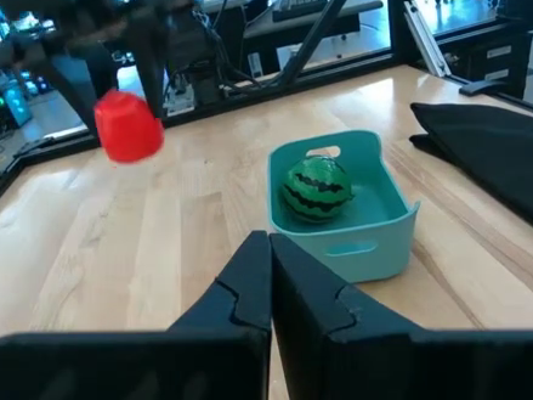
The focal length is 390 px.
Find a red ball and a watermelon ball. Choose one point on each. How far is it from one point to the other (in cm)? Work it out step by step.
Red ball: pixel (129, 127), depth ~ 31.4 cm
Watermelon ball: pixel (318, 182), depth ~ 33.9 cm
Gap across the image ~ 16.3 cm
Depth gap = 33.9 - 31.4 = 2.5 cm
Distance = sqrt(gap across the image**2 + depth gap**2) = sqrt(16.3**2 + 2.5**2) = 16.5 cm
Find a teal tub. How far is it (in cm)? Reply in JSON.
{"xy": [361, 243], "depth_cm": 26.5}
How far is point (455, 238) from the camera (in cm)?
30.4
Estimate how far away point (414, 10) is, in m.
0.666
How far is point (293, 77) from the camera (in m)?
0.721
